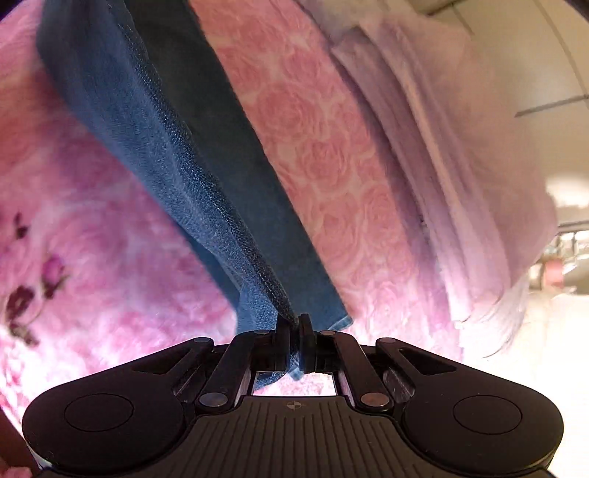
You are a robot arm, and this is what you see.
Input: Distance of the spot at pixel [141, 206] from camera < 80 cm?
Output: Yes.
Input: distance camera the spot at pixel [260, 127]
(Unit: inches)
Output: 16 in.
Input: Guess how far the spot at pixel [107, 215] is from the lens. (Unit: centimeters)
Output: 28 cm.
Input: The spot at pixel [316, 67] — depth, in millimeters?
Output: 505 mm.
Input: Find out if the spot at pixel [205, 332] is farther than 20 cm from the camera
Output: Yes.
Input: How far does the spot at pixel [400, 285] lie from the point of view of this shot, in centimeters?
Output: 56 cm.
